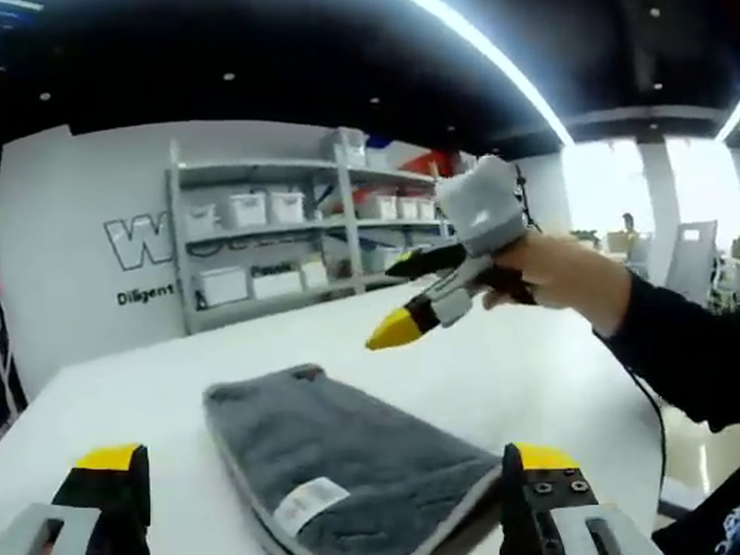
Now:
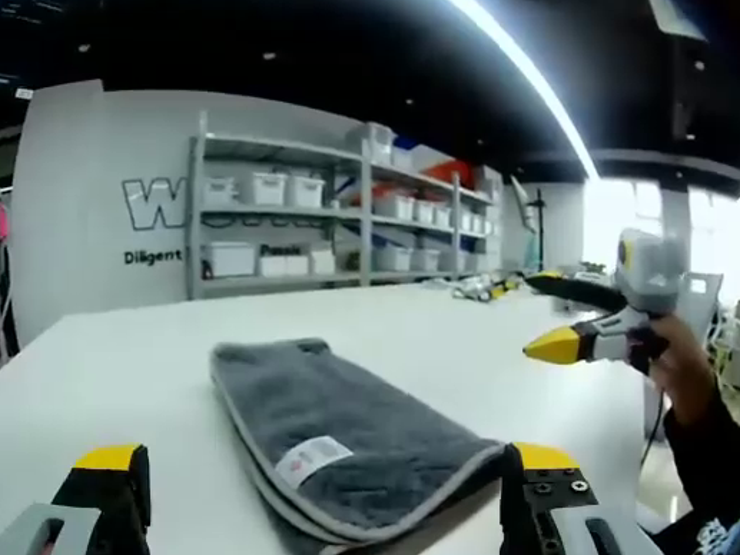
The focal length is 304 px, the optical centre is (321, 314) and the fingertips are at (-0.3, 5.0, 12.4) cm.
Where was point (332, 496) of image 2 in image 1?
[330, 543]
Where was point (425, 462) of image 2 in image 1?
[426, 497]
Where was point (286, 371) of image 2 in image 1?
[280, 406]
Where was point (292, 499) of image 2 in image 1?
[291, 549]
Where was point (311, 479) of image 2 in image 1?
[308, 527]
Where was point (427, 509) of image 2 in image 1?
[430, 547]
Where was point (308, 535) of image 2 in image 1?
out of view
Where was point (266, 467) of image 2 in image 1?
[264, 515]
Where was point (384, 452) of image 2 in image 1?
[382, 489]
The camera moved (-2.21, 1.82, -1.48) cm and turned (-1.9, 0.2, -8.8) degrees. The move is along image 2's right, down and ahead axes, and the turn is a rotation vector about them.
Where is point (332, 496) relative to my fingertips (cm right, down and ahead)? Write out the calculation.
Match in image 1: (330, 543)
Lens distortion: too large to triangulate
Estimated depth ≈ 15.7 cm
Right of the camera ≈ 0.7 cm
Down from the camera ≈ 10.8 cm
Offset = (right, down, depth) - fingertips = (0.7, 10.8, 15.7) - (-0.3, 5.0, 12.4) = (1.0, 5.8, 3.3) cm
Between the fingers? no
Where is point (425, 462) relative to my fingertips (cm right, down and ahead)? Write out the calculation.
Match in image 1: (426, 497)
Lens distortion: too large to triangulate
Estimated depth ≈ 17.4 cm
Right of the camera ≈ 6.9 cm
Down from the camera ≈ 9.8 cm
Offset = (right, down, depth) - fingertips = (6.9, 9.8, 17.4) - (-0.3, 5.0, 12.4) = (7.2, 4.8, 5.0) cm
Between the fingers? no
